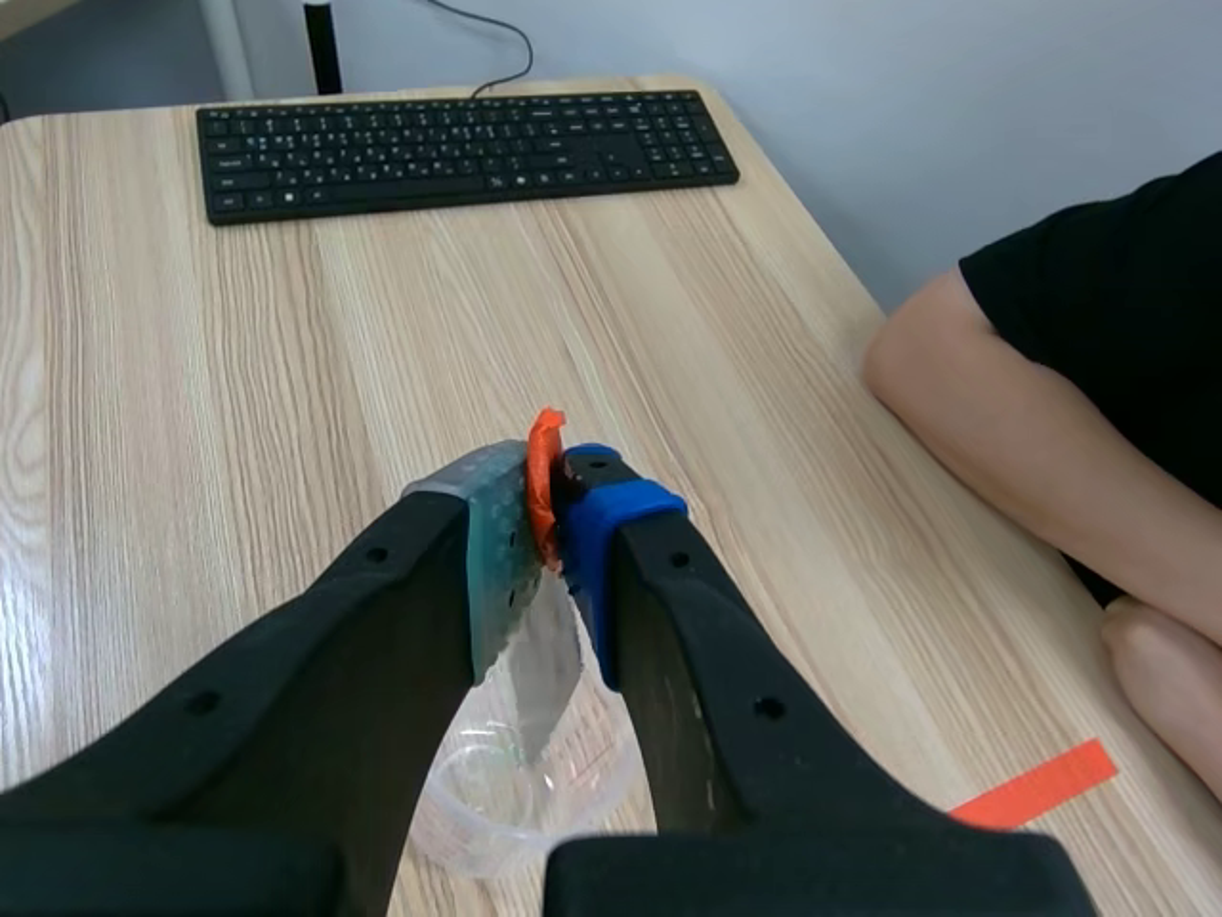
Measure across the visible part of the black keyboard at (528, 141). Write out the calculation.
Actual size ≈ 40.9 cm
Edges: (202, 167), (714, 127)
Size in pixels = √((714 - 202)² + (167 - 127)²) = 514 px
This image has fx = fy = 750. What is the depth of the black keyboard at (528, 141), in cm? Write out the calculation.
Depth = focal length · actual size / size in pixels = 750 · 40.9 / 514 = 59.7 cm
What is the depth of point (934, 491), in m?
0.491
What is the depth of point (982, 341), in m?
0.449
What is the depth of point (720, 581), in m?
0.087
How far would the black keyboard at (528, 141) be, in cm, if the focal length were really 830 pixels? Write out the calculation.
Depth = focal length · actual size / size in pixels = 830 · 40.9 / 514 = 66.0 cm
